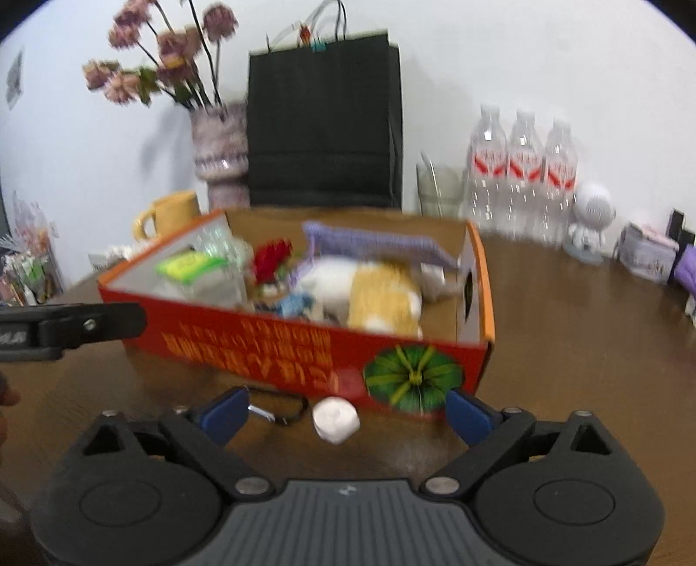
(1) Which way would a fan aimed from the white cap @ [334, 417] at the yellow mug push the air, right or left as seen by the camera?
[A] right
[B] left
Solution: [B] left
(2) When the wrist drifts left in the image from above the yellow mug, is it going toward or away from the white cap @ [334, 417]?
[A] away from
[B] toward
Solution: [A] away from
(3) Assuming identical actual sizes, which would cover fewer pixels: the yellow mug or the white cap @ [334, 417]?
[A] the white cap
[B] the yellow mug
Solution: [B] the yellow mug
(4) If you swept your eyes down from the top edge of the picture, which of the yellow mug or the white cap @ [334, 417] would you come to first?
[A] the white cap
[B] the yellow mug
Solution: [B] the yellow mug
